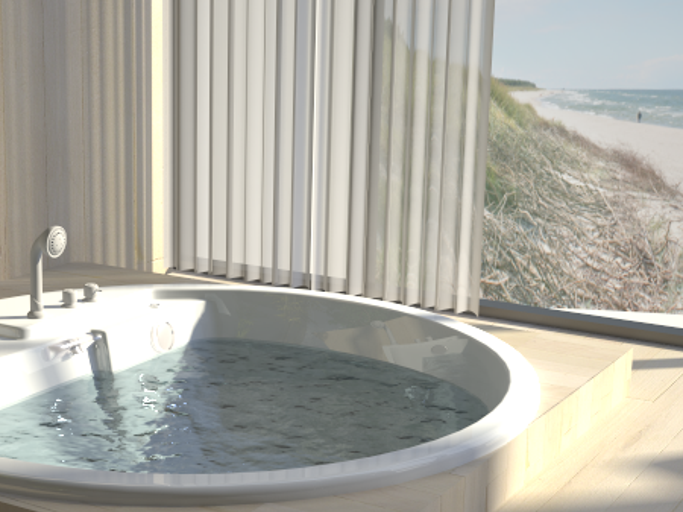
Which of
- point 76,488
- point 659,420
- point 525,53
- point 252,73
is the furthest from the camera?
point 525,53

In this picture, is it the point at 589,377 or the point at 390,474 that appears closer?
the point at 390,474

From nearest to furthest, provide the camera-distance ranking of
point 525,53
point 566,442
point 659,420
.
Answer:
point 566,442
point 659,420
point 525,53

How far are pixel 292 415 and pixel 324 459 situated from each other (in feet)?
0.99

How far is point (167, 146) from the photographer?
4588 millimetres

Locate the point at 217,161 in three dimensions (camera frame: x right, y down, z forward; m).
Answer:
(-0.41, -0.31, 4.51)

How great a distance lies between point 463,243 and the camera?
4.12m

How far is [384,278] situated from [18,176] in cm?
117

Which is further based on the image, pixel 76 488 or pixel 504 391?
pixel 504 391

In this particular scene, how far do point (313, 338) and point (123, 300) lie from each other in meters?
0.54

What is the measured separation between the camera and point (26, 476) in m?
2.38

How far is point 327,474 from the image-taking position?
7.96 feet

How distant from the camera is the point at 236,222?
4512 millimetres

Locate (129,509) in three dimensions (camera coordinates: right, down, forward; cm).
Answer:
(-37, 44, 232)

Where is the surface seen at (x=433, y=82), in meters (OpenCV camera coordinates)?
(0.28, -0.52, 4.06)

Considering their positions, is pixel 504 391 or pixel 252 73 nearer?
pixel 504 391

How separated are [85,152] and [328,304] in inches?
41.0

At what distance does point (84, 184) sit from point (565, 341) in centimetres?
167

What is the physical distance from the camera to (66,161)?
420 cm

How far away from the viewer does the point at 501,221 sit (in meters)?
13.9

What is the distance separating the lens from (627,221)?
13906mm

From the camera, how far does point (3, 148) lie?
3.94 m

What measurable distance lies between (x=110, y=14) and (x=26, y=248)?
2.66 feet
